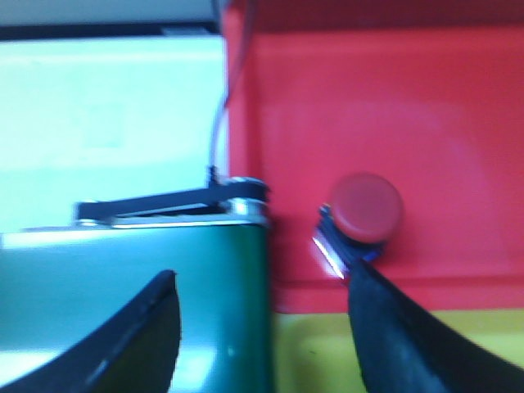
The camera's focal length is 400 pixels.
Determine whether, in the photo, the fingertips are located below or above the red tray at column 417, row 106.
In the photo, the fingertips are below the red tray at column 417, row 106.
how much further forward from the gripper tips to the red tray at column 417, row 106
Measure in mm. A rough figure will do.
230 mm or so.
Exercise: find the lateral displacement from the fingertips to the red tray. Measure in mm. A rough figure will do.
Roughly 122 mm to the right.
